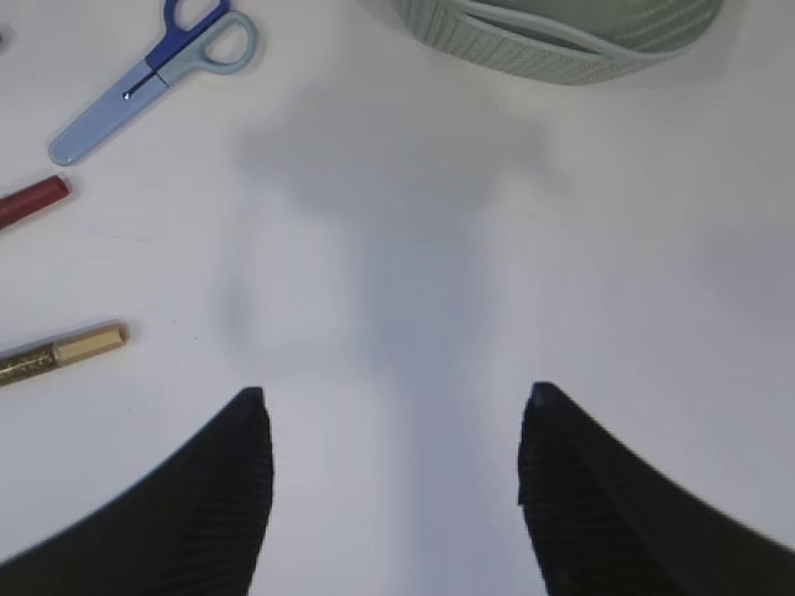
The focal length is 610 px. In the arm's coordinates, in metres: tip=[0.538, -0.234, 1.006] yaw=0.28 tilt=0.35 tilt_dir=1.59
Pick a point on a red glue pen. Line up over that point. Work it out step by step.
Red glue pen: at (31, 203)
Spot straight below the gripper: (349, 287)
Error right in the picture ≈ -0.157 m
Error up in the picture ≈ 0.045 m
Picture right, in the arm's axes = (cos(yaw), sin(yaw)) = (cos(0.28), sin(0.28)) = (0.961, 0.276)
Picture up, in the arm's axes = (-sin(yaw), cos(yaw)) = (-0.276, 0.961)
Move = error right × picture right + error up × picture up = -0.157 × (0.961, 0.276) + 0.045 × (-0.276, 0.961) = (-0.163, 0.000) m
New position = tip + move = (0.538, -0.234) + (-0.163, 0.000) = (0.375, -0.234) m
Distance to move = √((-0.163)² + 0.000²) = 0.163 m
Lined up before moving (within 0.02 m)? 0.163 ≥ 0.02, so no
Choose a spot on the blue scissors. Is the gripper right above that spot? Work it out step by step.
Blue scissors: at (149, 73)
Spot straight below the gripper: (349, 287)
Error right in the picture ≈ -0.100 m
Error up in the picture ≈ 0.111 m
Picture right, in the arm's axes = (cos(yaw), sin(yaw)) = (cos(0.28), sin(0.28)) = (0.961, 0.276)
Picture up, in the arm's axes = (-sin(yaw), cos(yaw)) = (-0.276, 0.961)
Move = error right × picture right + error up × picture up = -0.100 × (0.961, 0.276) + 0.111 × (-0.276, 0.961) = (-0.127, 0.079) m
New position = tip + move = (0.538, -0.234) + (-0.127, 0.079) = (0.411, -0.155) m
Distance to move = √((-0.127)² + 0.079²) = 0.150 m
Lined up (within 0.02 m)? 0.150 ≥ 0.02, so no
